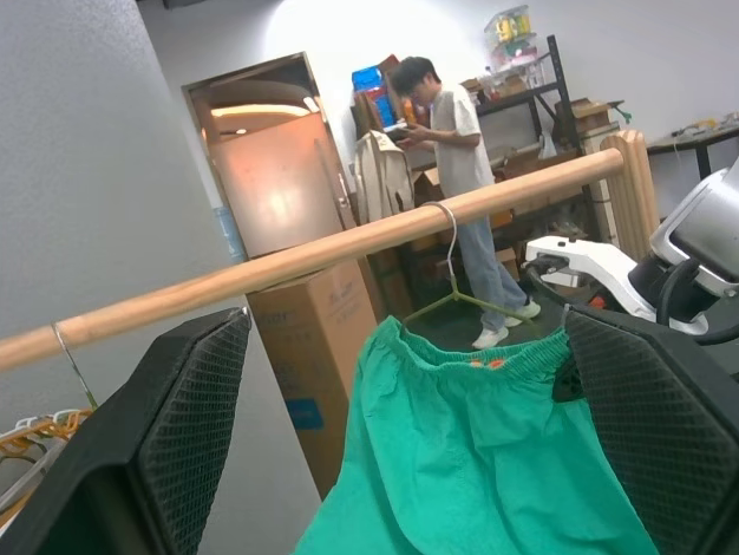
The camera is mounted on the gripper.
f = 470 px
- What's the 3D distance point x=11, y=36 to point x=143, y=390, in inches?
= 29.4
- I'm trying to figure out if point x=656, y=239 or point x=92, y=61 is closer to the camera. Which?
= point x=656, y=239
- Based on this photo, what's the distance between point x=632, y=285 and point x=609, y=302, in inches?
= 0.8
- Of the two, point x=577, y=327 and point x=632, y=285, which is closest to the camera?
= point x=577, y=327
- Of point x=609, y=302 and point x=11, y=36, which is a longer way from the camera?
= point x=11, y=36
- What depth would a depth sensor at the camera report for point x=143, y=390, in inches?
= 2.7
